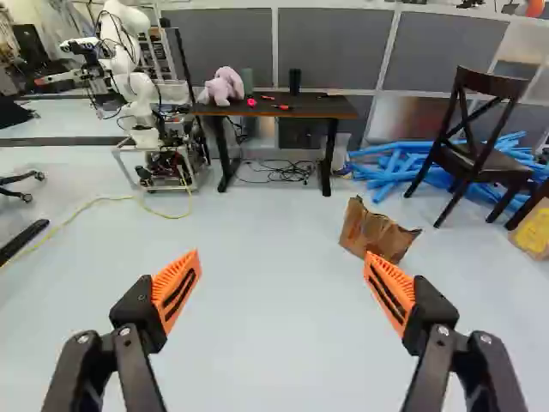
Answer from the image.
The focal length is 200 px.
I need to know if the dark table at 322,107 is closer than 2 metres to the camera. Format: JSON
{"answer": true}
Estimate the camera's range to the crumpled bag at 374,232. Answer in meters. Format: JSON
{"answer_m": 1.12}
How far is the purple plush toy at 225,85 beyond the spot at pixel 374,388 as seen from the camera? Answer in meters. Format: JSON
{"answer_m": 0.57}
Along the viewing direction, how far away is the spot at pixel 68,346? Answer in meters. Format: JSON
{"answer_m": 0.09}
